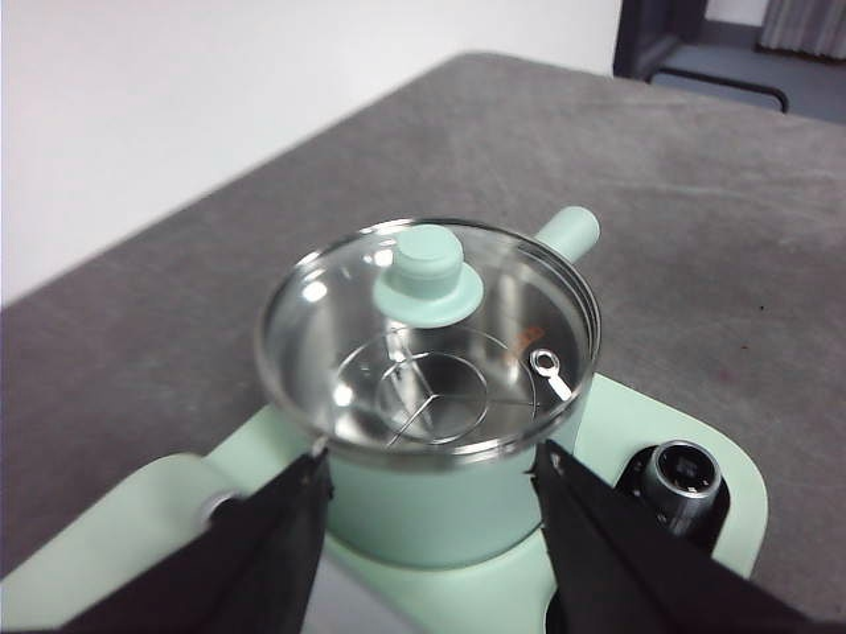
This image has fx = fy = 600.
the lid knob seen at [430, 289] forward offset from the fingertips along the gripper's axis:
0.14 m
